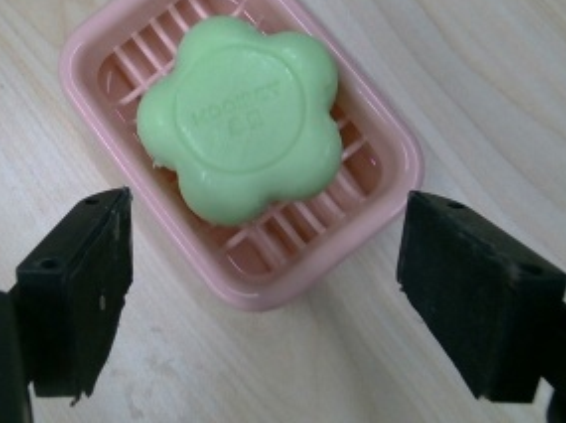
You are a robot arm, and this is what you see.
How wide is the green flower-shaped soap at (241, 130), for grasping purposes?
Best guess: 0.057 metres.
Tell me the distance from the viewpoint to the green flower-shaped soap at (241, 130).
Approximately 0.125 metres.
